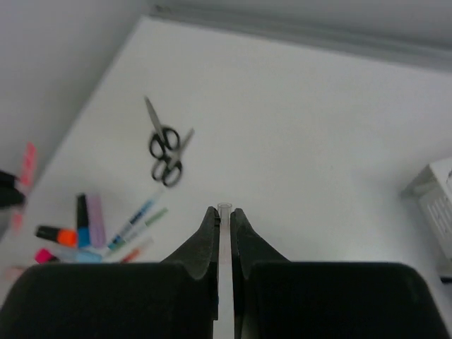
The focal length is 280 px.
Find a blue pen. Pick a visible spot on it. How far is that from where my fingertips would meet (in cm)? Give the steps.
Where the fingertips would meet: at (225, 215), depth ≈ 14.9 cm
Blue pen: at (150, 203), depth ≈ 49.8 cm
Forward = object depth − fingertip depth = 49.8 − 14.9 = 34.9 cm
Right of the fingertips ≈ -14.0 cm
Down from the fingertips ≈ 3.3 cm
Distance = √(forward² + right² + down²) = √(34.9² + (-14.0)² + 3.3²) = 37.7 cm
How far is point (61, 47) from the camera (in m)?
0.635
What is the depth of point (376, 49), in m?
0.467
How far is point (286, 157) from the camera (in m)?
0.444
